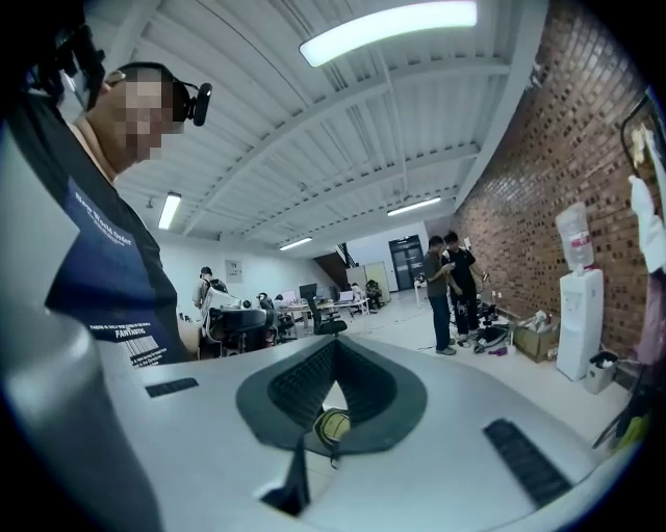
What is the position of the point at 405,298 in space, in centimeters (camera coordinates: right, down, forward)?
(284.3, 152.5, 587.5)

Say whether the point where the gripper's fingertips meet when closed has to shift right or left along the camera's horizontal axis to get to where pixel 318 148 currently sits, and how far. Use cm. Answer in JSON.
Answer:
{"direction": "left", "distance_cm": 19.1}

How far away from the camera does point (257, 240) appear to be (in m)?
4.63

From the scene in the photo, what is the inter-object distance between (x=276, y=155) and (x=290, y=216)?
61.07 inches

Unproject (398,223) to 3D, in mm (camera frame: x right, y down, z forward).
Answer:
(1823, -1034, 4243)

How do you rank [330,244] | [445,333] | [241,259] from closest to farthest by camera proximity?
[445,333], [241,259], [330,244]

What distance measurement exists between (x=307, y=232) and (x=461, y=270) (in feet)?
13.66

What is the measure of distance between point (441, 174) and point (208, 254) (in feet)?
18.51

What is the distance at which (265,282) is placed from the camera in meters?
4.55

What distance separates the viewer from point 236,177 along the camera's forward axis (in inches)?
71.75

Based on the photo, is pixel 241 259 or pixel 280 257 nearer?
pixel 241 259

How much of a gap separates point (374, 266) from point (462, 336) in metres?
4.08

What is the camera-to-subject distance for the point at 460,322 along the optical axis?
1945 millimetres

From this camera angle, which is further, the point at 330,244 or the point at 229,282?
the point at 330,244

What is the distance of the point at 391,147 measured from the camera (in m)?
1.97

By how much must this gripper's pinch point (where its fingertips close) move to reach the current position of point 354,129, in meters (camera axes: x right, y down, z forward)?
(0.265, -1.689, 1.528)

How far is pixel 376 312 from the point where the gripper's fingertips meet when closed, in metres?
5.48

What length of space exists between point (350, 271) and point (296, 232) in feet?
8.08

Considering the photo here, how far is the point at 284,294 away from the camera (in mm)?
4535

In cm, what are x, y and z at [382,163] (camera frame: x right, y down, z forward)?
(81.0, -161.0, 233.3)

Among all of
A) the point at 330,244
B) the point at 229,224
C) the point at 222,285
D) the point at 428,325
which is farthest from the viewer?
the point at 330,244

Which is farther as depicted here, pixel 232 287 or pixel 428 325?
pixel 232 287

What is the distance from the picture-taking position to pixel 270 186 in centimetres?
249.5

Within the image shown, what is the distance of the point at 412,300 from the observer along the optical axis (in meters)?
5.49

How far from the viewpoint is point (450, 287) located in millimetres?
2000

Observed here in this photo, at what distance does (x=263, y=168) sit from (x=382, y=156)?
182.4 cm

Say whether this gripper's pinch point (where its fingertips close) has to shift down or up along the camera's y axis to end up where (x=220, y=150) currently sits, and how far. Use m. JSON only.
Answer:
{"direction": "up", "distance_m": 1.452}
